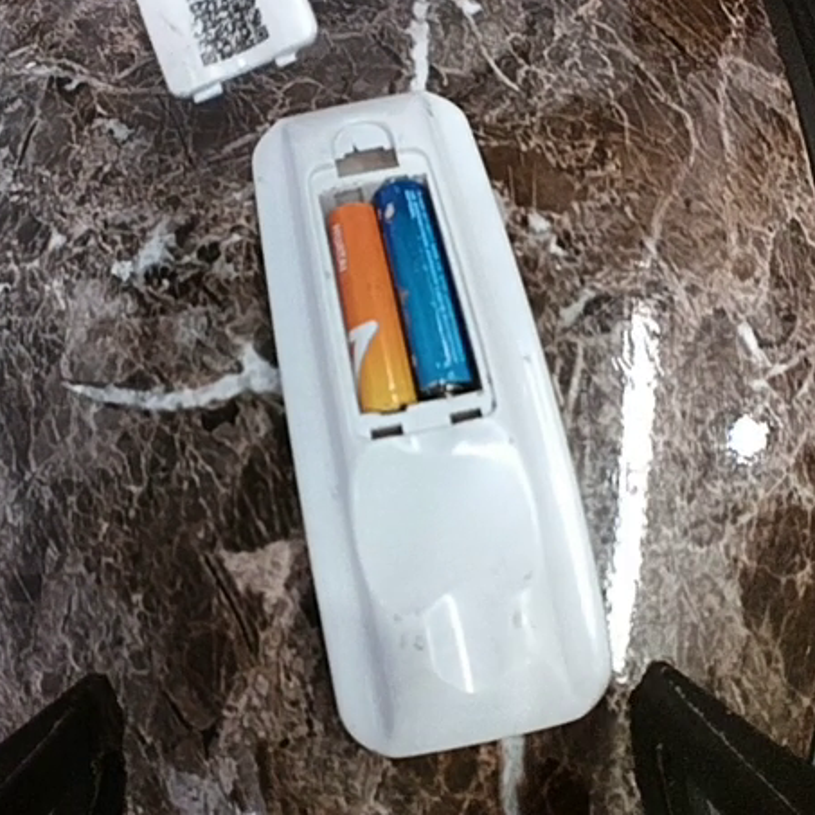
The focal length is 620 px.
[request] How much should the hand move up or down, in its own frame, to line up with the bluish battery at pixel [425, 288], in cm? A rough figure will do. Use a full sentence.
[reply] For the arm to point straight at the bluish battery at pixel [425, 288], its up/down shift in the end effector's frame is 6 centimeters up.
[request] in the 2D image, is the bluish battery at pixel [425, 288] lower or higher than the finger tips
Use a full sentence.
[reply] The bluish battery at pixel [425, 288] is higher in the 2D image.
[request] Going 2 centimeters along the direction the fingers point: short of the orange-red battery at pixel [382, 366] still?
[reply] Yes.
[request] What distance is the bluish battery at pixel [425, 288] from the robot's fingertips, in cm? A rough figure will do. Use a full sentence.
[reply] From the end effector fingertips to the bluish battery at pixel [425, 288] it is 7 centimeters.
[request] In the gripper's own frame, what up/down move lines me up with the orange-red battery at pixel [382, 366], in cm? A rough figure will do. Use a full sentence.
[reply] In gripper coordinates, the vertical correction needed to align with the orange-red battery at pixel [382, 366] is 5 centimeters up.
